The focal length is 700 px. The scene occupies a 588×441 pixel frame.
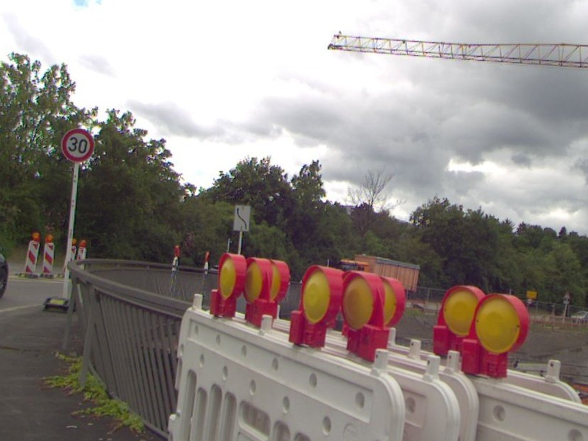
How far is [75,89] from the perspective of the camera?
4098cm

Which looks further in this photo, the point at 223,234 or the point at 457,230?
the point at 457,230

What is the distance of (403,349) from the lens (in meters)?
3.33

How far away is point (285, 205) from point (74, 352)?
54.6 m

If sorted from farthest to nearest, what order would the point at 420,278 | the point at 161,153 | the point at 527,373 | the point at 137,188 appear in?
the point at 420,278
the point at 161,153
the point at 137,188
the point at 527,373

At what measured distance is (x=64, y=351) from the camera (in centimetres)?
824

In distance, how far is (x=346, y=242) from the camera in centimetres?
6963

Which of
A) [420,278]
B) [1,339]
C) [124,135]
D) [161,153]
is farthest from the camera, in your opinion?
[420,278]

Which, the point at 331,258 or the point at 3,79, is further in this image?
the point at 331,258

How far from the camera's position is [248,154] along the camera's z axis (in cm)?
6577

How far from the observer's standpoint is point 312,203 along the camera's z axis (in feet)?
207

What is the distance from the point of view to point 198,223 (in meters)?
50.5

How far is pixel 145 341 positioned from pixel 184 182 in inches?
1839

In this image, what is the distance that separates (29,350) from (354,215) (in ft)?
221

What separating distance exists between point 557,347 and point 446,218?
2426cm

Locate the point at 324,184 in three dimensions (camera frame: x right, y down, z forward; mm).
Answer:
(3171, -3534, 71251)

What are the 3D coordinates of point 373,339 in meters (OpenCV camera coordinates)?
(0.28, 0.41, 2.45)

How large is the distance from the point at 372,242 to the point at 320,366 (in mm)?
36692

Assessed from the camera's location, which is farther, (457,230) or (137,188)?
(457,230)

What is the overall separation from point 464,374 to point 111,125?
2468 cm

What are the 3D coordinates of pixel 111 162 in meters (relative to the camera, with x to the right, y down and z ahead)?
(-10.31, -3.09, 40.93)

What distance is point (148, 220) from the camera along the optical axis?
154 feet

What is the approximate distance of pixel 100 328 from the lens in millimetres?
6283
